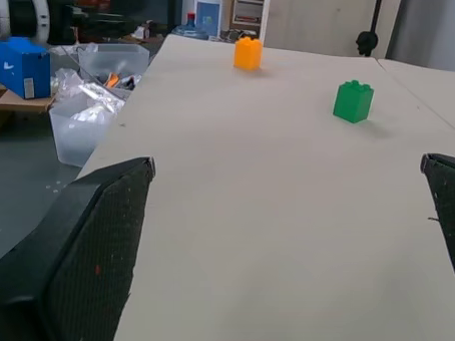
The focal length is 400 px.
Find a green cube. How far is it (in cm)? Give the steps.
Position in the image: (353, 101)
Edges: (348, 120), (358, 81)
Apparent size = sqrt((358 - 348)^2 + (120 - 81)^2) = 40 px
Physical size ≈ 4.8 cm
Depth = focal length * physical size / apparent size = 400 * 4.8 / 40 = 48.0 cm
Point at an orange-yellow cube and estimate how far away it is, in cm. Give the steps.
Position in the image: (249, 50)
Edges: (247, 69), (249, 37)
Apparent size = sqrt((249 - 247)^2 + (69 - 37)^2) = 32 px
Physical size ≈ 4.9 cm
Depth = focal length * physical size / apparent size = 400 * 4.9 / 32 = 61.3 cm
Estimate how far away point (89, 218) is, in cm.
6.8
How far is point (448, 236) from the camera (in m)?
0.091
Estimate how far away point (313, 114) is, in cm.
47.0
